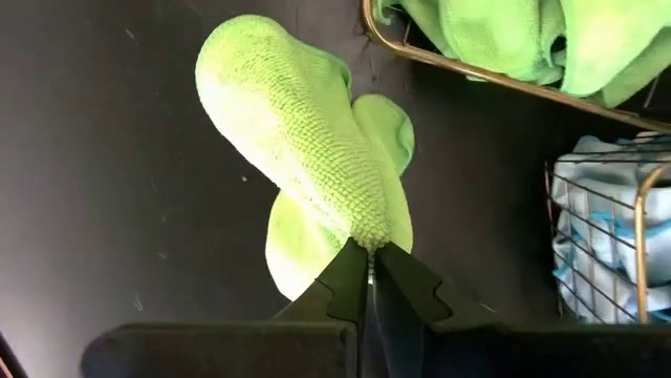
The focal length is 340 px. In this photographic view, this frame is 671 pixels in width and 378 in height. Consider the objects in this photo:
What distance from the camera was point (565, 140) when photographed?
32.3 centimetres

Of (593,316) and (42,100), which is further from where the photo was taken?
(593,316)

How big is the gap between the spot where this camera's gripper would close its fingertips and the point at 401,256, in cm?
2.2

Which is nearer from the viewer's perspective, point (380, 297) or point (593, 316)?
point (380, 297)

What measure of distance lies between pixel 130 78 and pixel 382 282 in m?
0.278

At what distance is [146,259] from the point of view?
302 millimetres

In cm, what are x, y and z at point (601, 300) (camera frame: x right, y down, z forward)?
(23.6, 9.7, 30.2)

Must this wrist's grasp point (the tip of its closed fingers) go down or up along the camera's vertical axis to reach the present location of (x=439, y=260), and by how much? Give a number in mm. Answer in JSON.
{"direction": "down", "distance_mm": 48}

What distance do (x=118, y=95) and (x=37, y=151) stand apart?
0.082 m

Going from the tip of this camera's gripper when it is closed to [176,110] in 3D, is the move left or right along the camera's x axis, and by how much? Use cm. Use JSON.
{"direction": "left", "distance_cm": 14.3}

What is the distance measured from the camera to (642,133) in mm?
329

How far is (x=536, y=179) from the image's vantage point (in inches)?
12.92

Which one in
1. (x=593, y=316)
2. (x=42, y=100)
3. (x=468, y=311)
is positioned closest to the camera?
(x=468, y=311)

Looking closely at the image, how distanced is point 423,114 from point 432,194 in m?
0.074

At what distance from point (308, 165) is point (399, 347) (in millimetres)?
66

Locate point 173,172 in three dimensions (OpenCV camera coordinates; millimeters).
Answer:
(-140, -17, 288)

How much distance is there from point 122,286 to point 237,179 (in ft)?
0.478

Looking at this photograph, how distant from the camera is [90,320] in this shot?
31.0 cm

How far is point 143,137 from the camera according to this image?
279 millimetres

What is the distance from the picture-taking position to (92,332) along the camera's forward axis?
1.025 ft

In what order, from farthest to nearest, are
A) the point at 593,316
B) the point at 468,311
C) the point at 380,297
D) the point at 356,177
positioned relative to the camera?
1. the point at 593,316
2. the point at 356,177
3. the point at 380,297
4. the point at 468,311

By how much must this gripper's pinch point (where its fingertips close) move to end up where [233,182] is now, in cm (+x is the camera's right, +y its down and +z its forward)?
(-10.2, -2.8, 18.6)

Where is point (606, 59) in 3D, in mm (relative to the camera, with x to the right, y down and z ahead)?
(177, -88, 222)

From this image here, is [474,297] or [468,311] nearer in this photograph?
[468,311]

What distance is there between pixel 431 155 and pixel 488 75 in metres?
0.083

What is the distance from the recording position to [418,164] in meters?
0.311

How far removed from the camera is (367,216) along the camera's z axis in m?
0.107
